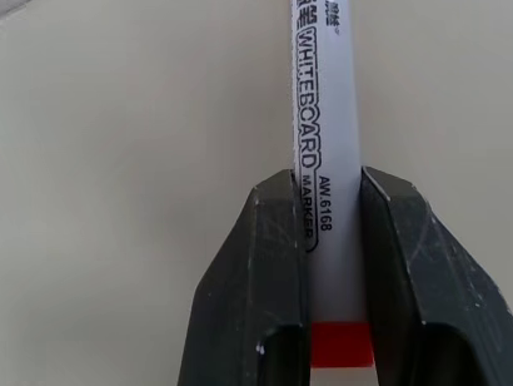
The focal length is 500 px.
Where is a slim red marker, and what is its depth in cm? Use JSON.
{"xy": [324, 84], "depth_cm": 9.8}
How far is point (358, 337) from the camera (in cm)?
8.2
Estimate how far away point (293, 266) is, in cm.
6.7
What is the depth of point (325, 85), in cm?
9.8
